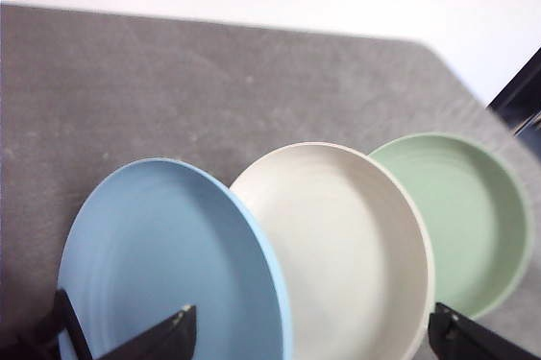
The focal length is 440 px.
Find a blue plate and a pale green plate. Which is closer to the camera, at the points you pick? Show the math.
Blue plate: at (163, 240), depth: about 29.2 cm
Pale green plate: at (468, 197), depth: about 44.8 cm
Comparison: 29.2 < 44.8
Closer: blue plate
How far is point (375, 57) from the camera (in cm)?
87.2
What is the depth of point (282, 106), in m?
0.631
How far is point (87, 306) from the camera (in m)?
0.311
